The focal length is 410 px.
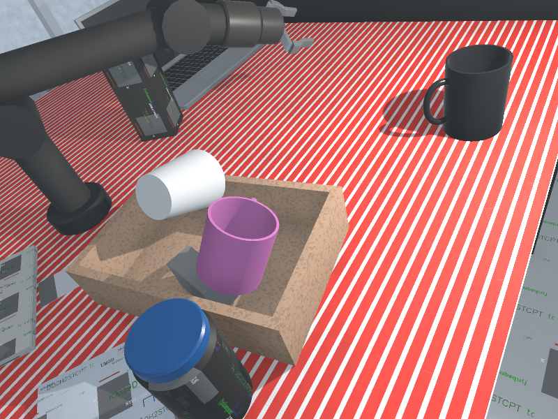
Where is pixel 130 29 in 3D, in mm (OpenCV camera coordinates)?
(-214, -258, 588)

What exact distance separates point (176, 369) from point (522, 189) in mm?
470

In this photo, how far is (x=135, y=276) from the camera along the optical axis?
57.6cm

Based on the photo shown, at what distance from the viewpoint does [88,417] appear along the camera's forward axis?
0.435m

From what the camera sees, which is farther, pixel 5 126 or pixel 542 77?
pixel 542 77

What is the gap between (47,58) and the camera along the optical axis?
0.550 meters

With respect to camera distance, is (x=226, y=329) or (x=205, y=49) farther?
(x=205, y=49)

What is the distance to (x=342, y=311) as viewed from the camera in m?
0.464

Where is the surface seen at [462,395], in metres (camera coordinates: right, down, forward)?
(0.168, 0.170, 0.374)

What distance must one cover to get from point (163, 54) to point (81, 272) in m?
0.749

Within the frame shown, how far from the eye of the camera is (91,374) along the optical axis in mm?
472

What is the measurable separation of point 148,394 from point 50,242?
0.374 m

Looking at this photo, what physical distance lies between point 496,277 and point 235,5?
0.549 m

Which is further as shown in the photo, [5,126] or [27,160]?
[27,160]

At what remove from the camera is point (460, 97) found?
0.574 meters

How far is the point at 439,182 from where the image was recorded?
569mm

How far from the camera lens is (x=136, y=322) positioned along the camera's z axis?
349 mm

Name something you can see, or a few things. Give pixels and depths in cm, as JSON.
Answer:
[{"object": "box", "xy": [146, 98], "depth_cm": 78.0}, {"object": "jar", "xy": [187, 362], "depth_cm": 31.5}, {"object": "mug", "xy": [473, 92], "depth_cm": 55.9}, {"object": "cup", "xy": [181, 186], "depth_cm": 50.2}]
